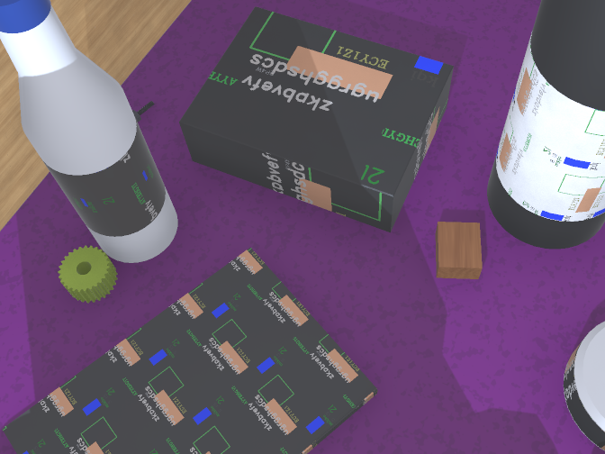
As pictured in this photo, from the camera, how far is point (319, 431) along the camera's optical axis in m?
0.449

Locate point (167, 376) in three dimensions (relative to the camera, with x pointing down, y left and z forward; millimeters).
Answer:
(97, 87, 473)

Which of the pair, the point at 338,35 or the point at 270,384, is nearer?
the point at 270,384

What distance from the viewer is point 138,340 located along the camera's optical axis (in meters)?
0.487

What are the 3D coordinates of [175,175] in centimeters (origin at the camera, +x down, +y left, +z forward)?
(-4.0, 9.8, 56.1)

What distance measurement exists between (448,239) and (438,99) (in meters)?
0.103

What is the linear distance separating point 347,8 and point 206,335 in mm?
321

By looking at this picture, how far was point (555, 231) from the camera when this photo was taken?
48.8 centimetres

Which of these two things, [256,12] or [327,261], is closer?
[327,261]

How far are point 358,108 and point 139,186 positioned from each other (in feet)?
0.540

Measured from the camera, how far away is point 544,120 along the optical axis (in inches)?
16.04

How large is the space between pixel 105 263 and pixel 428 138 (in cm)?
25.1

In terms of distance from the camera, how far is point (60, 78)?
1.239 feet

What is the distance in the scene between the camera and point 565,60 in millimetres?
365

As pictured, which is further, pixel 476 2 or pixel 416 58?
pixel 476 2

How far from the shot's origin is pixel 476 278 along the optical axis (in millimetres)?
501

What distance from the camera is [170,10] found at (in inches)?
44.12
